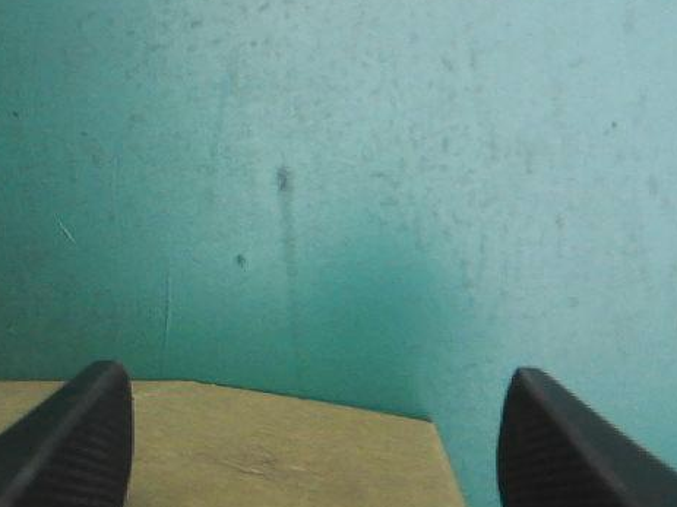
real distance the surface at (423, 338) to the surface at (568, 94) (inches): 4.4
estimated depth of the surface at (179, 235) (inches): 11.8
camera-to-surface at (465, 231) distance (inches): 11.5
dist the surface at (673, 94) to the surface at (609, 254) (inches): 2.6
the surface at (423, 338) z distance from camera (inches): 11.6
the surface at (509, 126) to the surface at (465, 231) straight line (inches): 1.8
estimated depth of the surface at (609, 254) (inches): 11.4
